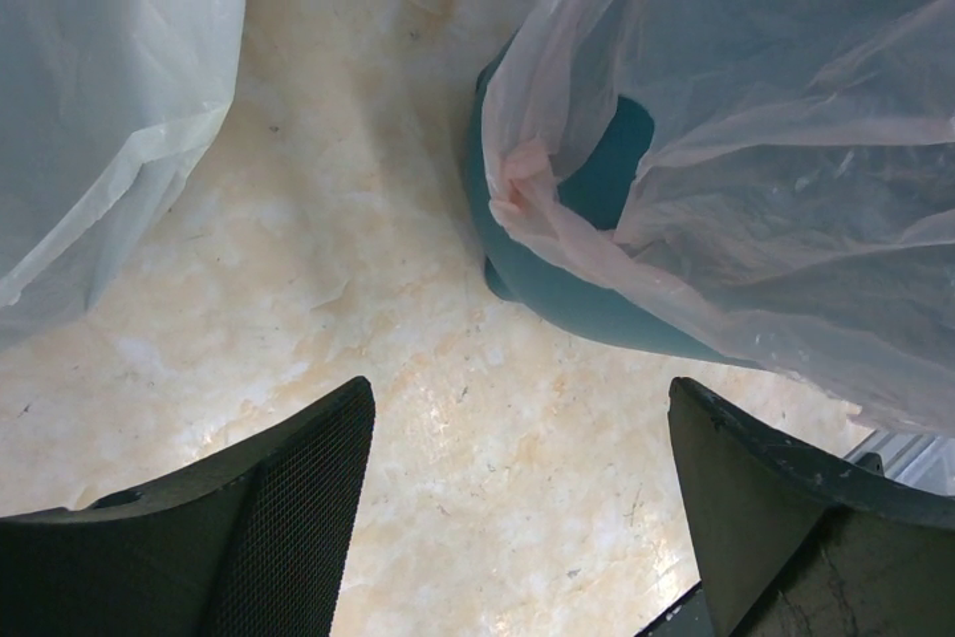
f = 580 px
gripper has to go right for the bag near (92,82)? No.
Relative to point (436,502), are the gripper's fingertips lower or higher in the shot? Higher.
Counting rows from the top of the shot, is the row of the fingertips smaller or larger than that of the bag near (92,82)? Larger.
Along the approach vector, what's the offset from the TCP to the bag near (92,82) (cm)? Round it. 6 centimetres.
